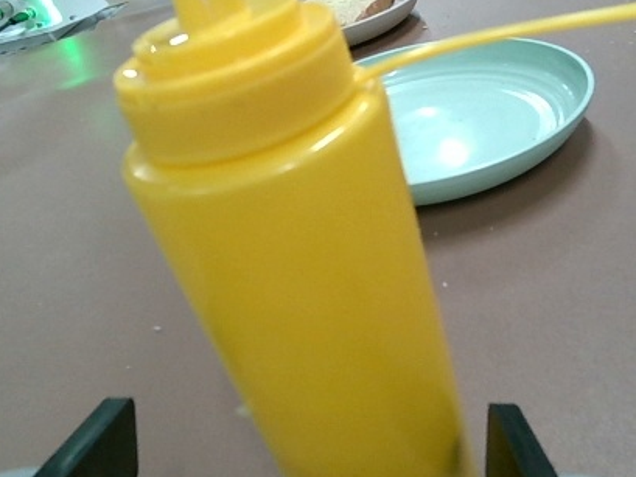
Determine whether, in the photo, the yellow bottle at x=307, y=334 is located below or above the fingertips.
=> Above.
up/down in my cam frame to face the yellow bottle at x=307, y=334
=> Up.
